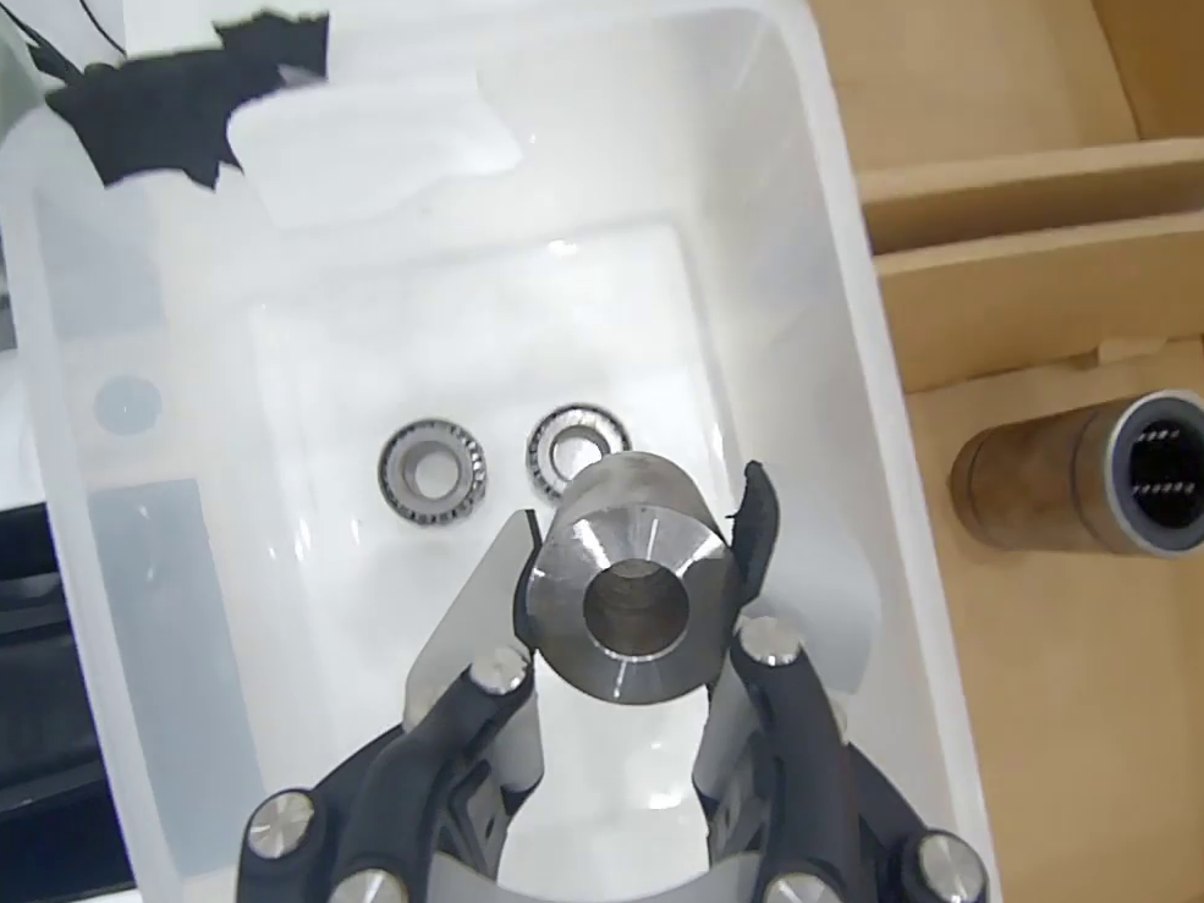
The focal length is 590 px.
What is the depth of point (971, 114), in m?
0.230
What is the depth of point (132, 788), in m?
0.121
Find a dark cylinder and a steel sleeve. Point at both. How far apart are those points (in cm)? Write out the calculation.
Dark cylinder: pixel (1087, 484), depth ≈ 16.7 cm
Steel sleeve: pixel (635, 612), depth ≈ 10.7 cm
Gap across the image ≈ 14.1 cm
Depth gap = 16.7 - 10.7 = 6.0 cm
Straight-line distance = √(gap across the image² + depth gap²) = √(14.1² + 6.0²) = 15.3 cm
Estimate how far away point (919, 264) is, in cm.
16.0
